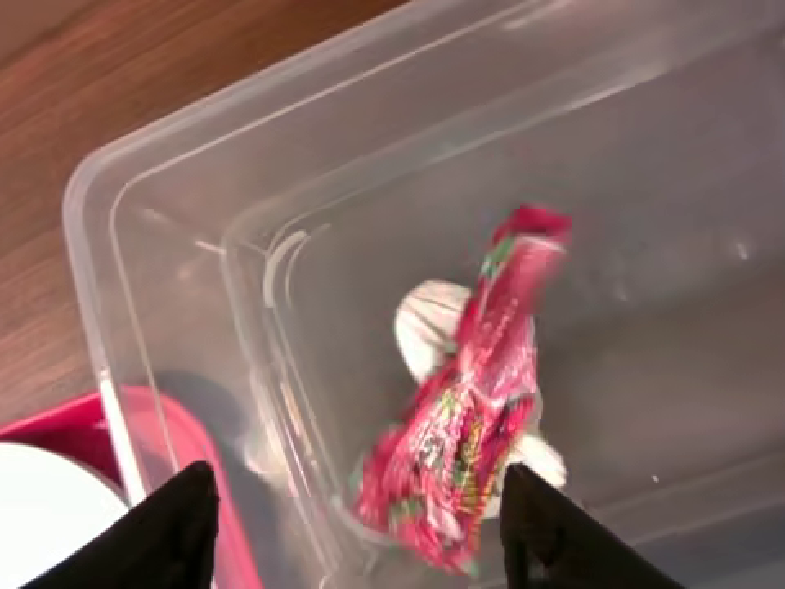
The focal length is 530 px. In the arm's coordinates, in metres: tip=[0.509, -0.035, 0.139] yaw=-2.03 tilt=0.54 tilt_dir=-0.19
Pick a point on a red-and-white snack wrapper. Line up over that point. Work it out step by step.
Red-and-white snack wrapper: pixel (462, 401)
Spot straight below the gripper: (408, 401)
Gap right in the image ≈ 0.021 m
Gap up in the image ≈ 0.006 m
Image right, in the arm's axes = (cos(yaw), sin(yaw)) = (cos(-2.03), sin(-2.03)) = (-0.443, -0.896)
Image up, in the arm's axes = (-sin(yaw), cos(yaw)) = (0.896, -0.443)
Move = gap right · image right + gap up · image up = 0.021 · (-0.443, -0.896) + 0.006 · (0.896, -0.443) = (-0.004, -0.021) m
Goal = tip + move = (0.509, -0.035) + (-0.004, -0.021) = (0.505, -0.056) m
Length of the move = √((-0.004)² + (-0.021)²) = 0.021 m
Lined up before moving (within 0.02 m)? 0.021 ≥ 0.02, so no
